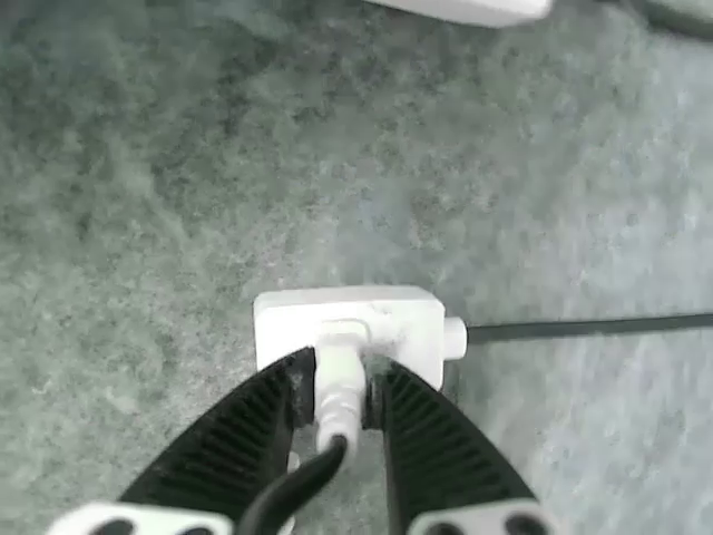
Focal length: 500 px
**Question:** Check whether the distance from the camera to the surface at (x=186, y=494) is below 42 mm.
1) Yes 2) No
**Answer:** 2

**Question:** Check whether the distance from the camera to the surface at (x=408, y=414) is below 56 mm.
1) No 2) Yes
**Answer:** 1

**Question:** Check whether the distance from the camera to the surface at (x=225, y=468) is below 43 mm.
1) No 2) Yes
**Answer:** 1

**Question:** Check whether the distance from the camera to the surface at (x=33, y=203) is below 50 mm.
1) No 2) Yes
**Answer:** 1

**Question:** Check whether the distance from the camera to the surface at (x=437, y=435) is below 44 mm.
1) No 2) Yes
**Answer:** 1

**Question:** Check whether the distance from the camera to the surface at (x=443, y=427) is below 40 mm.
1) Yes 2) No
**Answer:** 2

